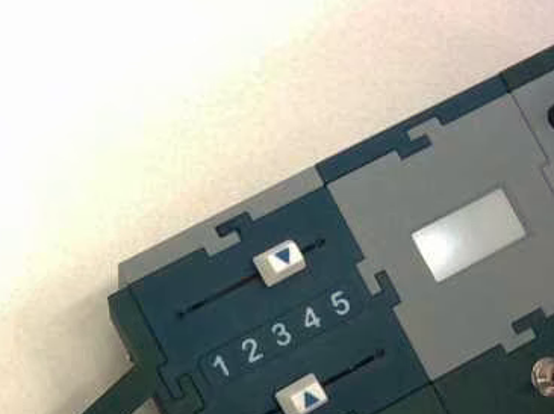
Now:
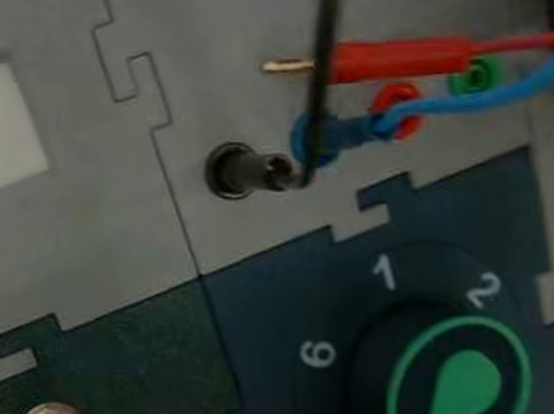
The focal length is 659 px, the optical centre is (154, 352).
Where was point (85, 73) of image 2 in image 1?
[539, 187]
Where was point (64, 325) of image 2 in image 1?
[547, 314]
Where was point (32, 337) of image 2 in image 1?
[531, 321]
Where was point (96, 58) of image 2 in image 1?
[543, 179]
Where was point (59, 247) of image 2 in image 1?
[539, 272]
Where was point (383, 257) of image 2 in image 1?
out of view
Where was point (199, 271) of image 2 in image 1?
out of view
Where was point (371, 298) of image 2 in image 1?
out of view
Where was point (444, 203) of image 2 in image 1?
out of view
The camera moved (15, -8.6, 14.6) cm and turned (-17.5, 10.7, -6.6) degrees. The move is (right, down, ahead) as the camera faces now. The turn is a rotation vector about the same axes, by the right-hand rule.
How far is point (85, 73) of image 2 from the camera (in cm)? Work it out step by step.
In image 1: (539, 187)
Lens distortion: small
Corrected for the turn = (539, 187) rotated by (17.5, -10.7, 6.6) degrees = (450, 18)
Disparity in x = 450 - 85 = 365 px
Pixels from centre = 450 - 154 = 296 px
Depth = (focal length * move right - pixels from centre * move ahead) / disparity = (659 * 15 - 296 * 14.6) / 365 = (9885 - 4321.6) / 365 = 5563.4 / 365 = 15.2 cm
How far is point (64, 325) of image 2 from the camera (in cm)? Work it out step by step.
In image 1: (547, 314)
Lens distortion: small
Corrected for the turn = (547, 314) rotated by (17.5, -10.7, 6.6) degrees = (424, 153)
Disparity in x = 424 - 64 = 360 px
Pixels from centre = 424 - 154 = 270 px
Depth = (focal length * move right - pixels from centre * move ahead) / disparity = (659 * 15 - 270 * 14.6) / 360 = (9885 - 3942) / 360 = 5943 / 360 = 16.5 cm
